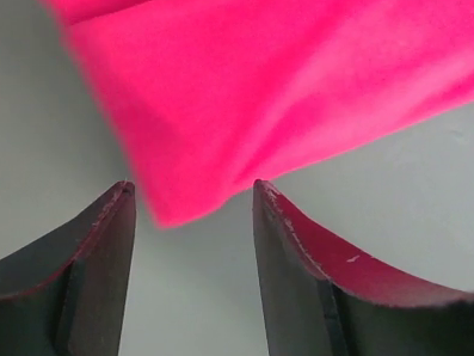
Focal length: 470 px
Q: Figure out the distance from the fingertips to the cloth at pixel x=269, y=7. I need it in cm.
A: 9.6 centimetres
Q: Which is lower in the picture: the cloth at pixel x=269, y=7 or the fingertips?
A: the fingertips
